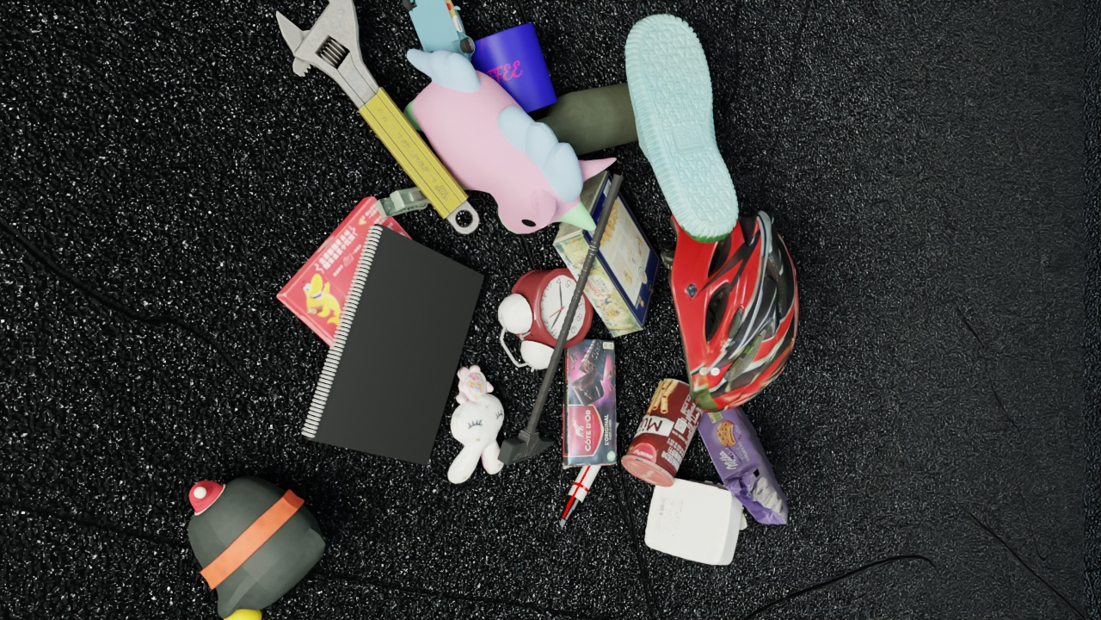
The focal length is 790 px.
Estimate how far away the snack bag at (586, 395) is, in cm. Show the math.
Edges: (589, 339), (589, 464)
Physical span ≈ 15.0 cm
Span in pixels = 464 − 339 = 125 px
Distance from the camera = focal length × physical span ÷ span in pixels = 790 × 15.0 ÷ 125 = 94.8 cm
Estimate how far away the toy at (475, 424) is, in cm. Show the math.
Edges: (474, 364), (468, 479)
Physical span ≈ 12.3 cm
Span in pixels = √((474 − 468)² + (479 − 364)²) = 115 px
Distance from the camera = focal length × physical span ÷ span in pixels = 790 × 12.3 ÷ 115 = 84.5 cm
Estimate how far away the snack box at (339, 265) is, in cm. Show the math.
Edges: (394, 218), (301, 321)
Physical span ≈ 13.3 cm
Span in pixels = √((394 − 301)² + (321 − 218)²) = 139 px
Distance from the camera = focal length × physical span ÷ span in pixels = 790 × 13.3 ÷ 139 = 75.6 cm
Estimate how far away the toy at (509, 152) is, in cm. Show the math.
Edges: (409, 104), (594, 229)
Physical span ≈ 21.9 cm
Span in pixels = √((594 − 409)² + (229 − 104)²) = 223 px
Distance from the camera = focal length × physical span ÷ span in pixels = 790 × 21.9 ÷ 223 = 77.6 cm
